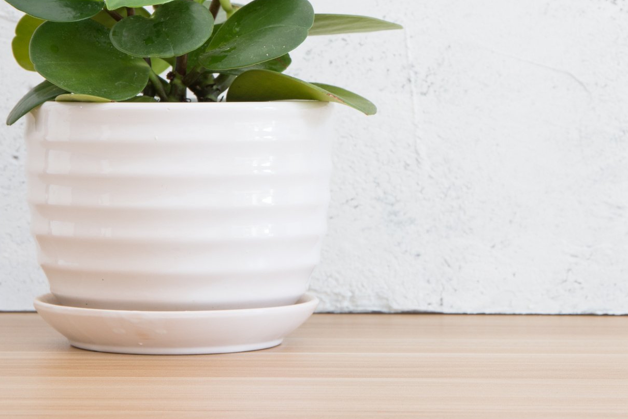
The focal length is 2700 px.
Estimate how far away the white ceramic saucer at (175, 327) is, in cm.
115.6
